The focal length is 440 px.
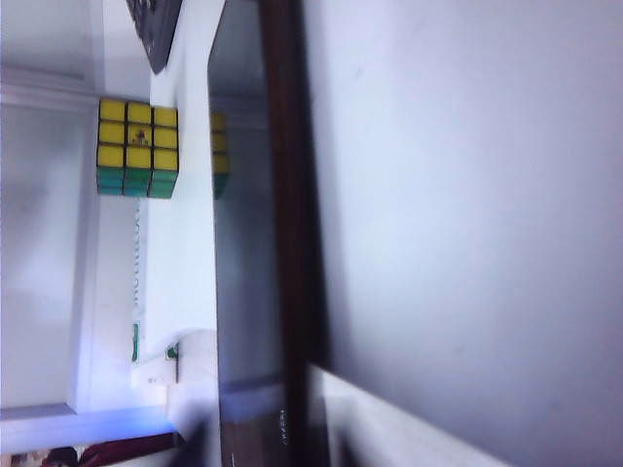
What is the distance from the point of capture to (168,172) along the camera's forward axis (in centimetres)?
34.7

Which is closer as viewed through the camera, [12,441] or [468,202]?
[468,202]

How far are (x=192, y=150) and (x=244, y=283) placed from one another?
20.0 cm

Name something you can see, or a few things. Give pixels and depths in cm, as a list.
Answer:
- phone [263,243]: 11.1 cm
- cube [136,146]: 33.9 cm

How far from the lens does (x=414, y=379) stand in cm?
7.2

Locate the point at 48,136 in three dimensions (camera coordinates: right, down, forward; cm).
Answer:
(-49.8, -17.7, 82.5)

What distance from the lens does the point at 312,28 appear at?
11.5cm

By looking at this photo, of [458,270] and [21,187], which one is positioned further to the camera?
[21,187]

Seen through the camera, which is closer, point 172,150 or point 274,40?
point 274,40

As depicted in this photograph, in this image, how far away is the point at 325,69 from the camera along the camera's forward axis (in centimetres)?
10.8

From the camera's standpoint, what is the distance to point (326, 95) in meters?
0.108

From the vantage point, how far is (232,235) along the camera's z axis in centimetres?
14.0

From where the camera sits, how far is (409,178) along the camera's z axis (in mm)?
76

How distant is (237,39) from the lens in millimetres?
133

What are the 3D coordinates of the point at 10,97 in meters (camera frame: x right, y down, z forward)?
(-0.550, -0.241, 0.793)

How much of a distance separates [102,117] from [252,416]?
29.2 cm

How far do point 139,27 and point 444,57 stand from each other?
1.555ft

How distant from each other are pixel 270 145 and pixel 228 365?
7.5 centimetres
